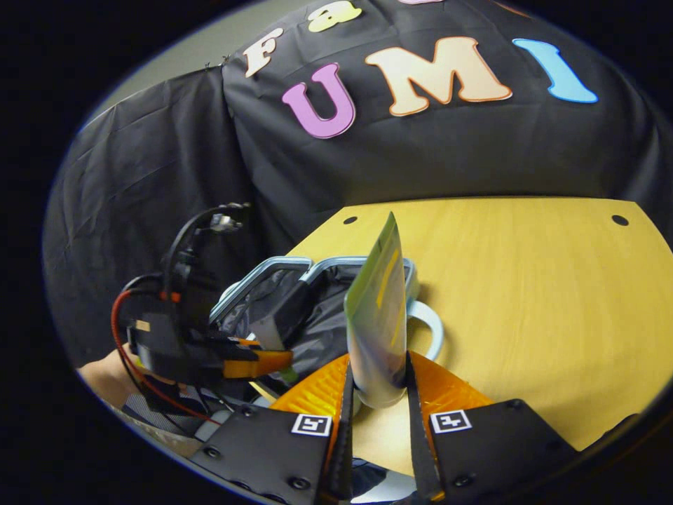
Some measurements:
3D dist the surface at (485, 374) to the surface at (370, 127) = 749 mm
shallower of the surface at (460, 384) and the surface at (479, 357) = The surface at (460, 384)
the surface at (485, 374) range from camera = 205 mm
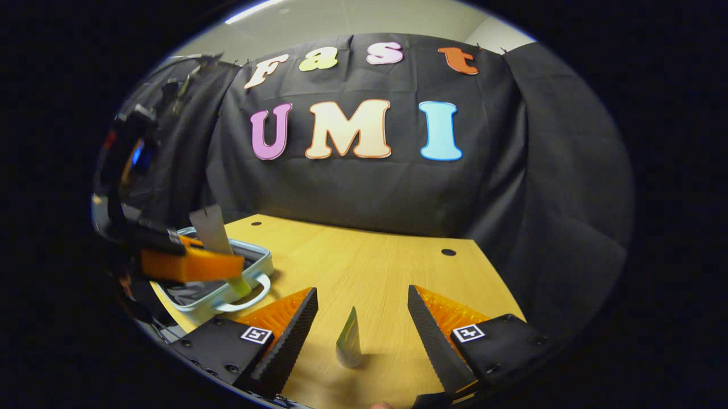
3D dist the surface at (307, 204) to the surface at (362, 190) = 264 mm
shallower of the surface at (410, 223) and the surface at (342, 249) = The surface at (342, 249)
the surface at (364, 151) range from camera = 718 mm
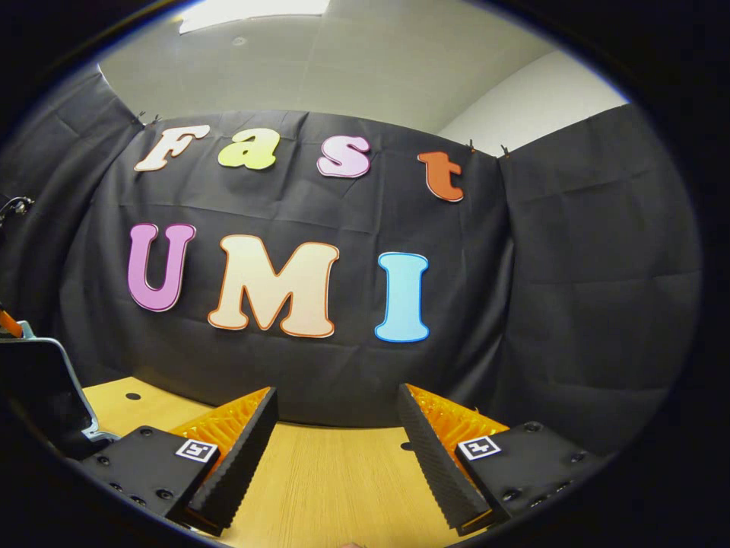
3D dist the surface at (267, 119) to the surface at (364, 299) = 933 mm
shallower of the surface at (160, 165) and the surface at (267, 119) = The surface at (160, 165)
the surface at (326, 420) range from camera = 600 mm
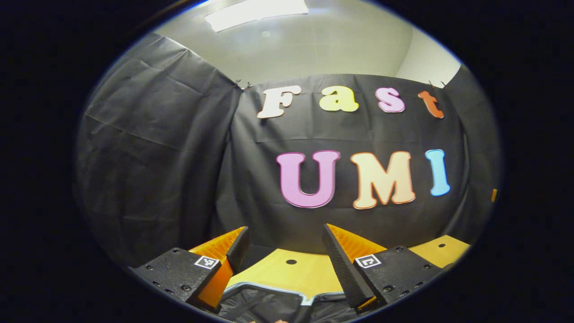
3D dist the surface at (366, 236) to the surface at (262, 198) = 587 mm
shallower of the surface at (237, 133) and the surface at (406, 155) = The surface at (406, 155)
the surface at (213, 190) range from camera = 753 mm
